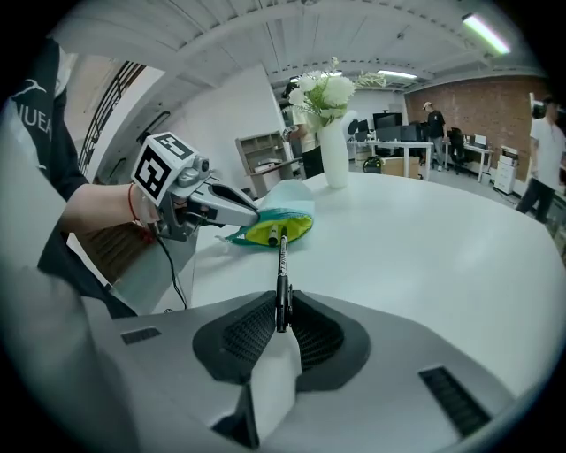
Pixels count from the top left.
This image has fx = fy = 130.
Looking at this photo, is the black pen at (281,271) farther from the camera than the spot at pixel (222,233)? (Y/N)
N
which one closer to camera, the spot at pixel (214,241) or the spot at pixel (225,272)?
the spot at pixel (225,272)
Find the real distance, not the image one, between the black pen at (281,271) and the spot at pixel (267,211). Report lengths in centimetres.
10.8cm
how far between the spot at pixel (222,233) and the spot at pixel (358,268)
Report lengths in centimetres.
31.6cm
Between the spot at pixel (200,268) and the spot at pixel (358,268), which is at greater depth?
the spot at pixel (200,268)
